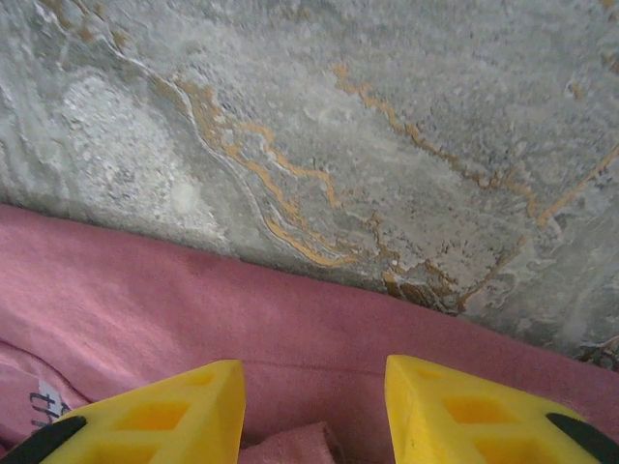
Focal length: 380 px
Operator: Camera-to-point at (x=338, y=342) range in inches? Round it.
Robot: 5 inches
Operator: Find the depth of the point at (x=289, y=176). I need it in inches. Round it.
Robot: 5 inches
Operator: How far away from the viewer does the point at (x=109, y=384) sit in inches? Round it.
Robot: 6 inches
Operator: Depth to the point at (x=287, y=60), please. I need it in inches. Round it.
Robot: 5 inches
Operator: Work out how far the point at (x=287, y=60) is from the point at (x=109, y=384). I need it in inches. Round it.
Robot: 6 inches
Operator: How much distance separates the camera from the point at (x=24, y=419) in inches? Round it.
Robot: 8 inches
Operator: Tell me how far it is between the point at (x=202, y=345) and the point at (x=289, y=176). I need it in inches. Round it.
Robot: 3 inches
